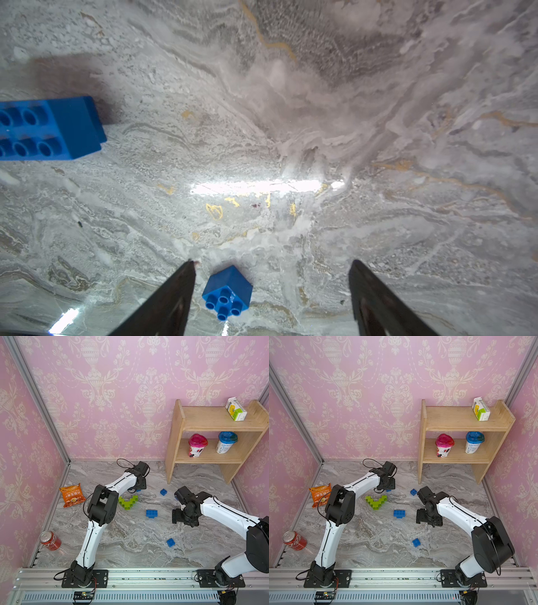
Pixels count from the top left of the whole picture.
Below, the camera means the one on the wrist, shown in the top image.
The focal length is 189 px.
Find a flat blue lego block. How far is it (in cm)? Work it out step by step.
Pixel: (52, 127)
Edge pixels: (50, 99), (54, 160)
Size in pixels = sqrt((54 - 50)^2 + (160 - 99)^2) = 61 px
Physical size: about 3.1 cm
Depth = focal length * physical size / size in pixels = 189 * 3.1 / 61 = 9.6 cm
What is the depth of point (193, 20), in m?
0.111
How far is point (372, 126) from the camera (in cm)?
12.1
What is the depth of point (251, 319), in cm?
20.5
